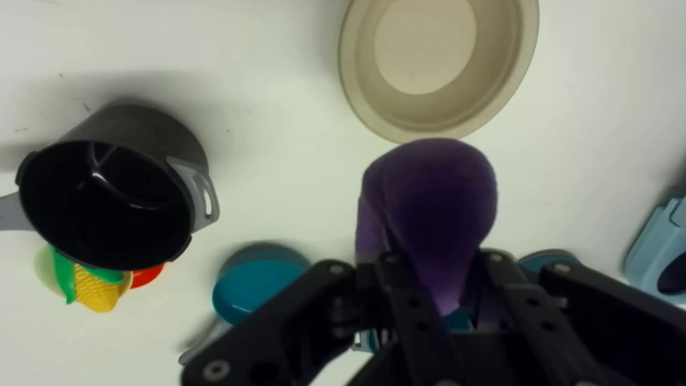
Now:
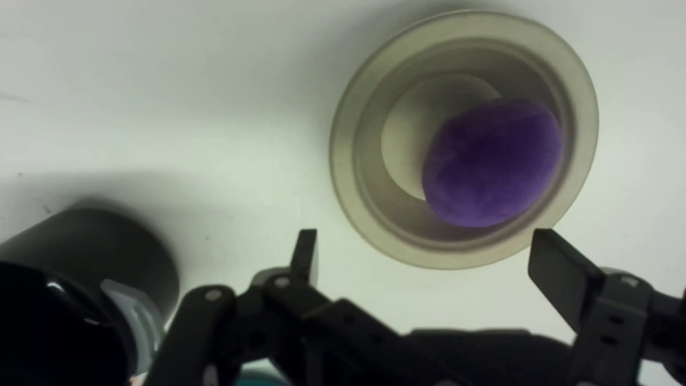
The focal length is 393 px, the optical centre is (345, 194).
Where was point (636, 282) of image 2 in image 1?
on the gripper
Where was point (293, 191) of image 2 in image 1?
[300, 88]
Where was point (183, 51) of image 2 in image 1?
out of view
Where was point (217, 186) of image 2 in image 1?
[236, 84]
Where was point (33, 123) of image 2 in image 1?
[71, 27]
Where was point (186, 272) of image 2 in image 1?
[212, 160]
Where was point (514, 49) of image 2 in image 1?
out of view
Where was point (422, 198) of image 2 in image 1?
[407, 92]
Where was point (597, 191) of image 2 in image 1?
[536, 84]
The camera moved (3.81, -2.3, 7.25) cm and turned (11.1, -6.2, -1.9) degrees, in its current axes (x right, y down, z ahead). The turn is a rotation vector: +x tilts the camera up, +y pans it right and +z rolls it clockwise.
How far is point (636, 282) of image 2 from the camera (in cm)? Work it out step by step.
Same point in image 1: it moves with the camera, so can't triangulate
Depth by eye ≈ 11.5 cm
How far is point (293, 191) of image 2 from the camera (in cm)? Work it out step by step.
Same point in image 1: (300, 88)
Lens distortion: small
Without the rotation = (300, 88) rotated by (-11.1, 6.2, 1.9) degrees = (346, 166)
Parallax in x = 346 − 293 = 53 px
Pixels from centre = 346 − 345 = 1 px
Depth = (focal length × move right − pixels from centre × move ahead) ÷ parallax = (393 × 3.81 − 1 × 7.25) ÷ 53 = (1497.33 − 7.25) ÷ 53 = 1490.08 ÷ 53 = 28.1 cm
